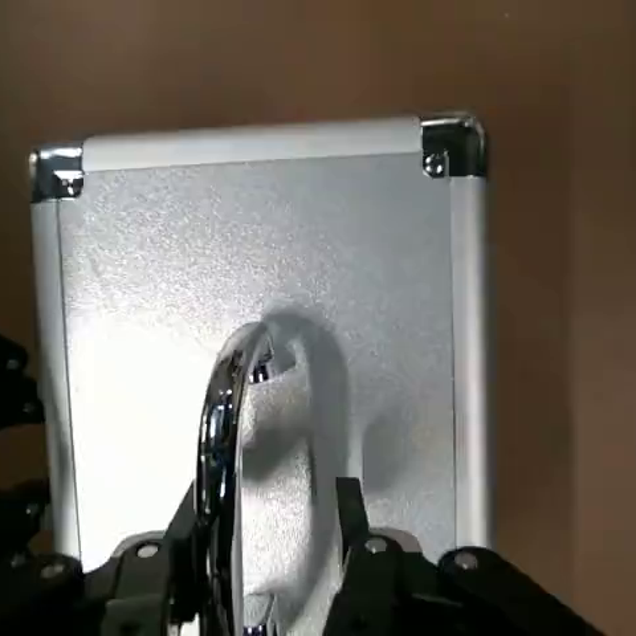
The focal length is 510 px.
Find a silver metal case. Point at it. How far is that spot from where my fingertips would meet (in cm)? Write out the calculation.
Where the fingertips would meet: pixel (279, 500), depth ≈ 15.6 cm
Silver metal case: pixel (334, 232), depth ≈ 17.1 cm
Forward = object depth - fingertip depth = 17.1 - 15.6 = 1.5 cm
Right of the fingertips ≈ 1.7 cm
Down from the fingertips ≈ -8.4 cm
Straight-line distance = √(forward² + right² + down²) = √(1.5² + 1.7² + (-8.4)²) = 8.7 cm
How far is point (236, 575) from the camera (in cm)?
13.0
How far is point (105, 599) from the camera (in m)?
0.091
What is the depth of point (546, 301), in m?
0.313
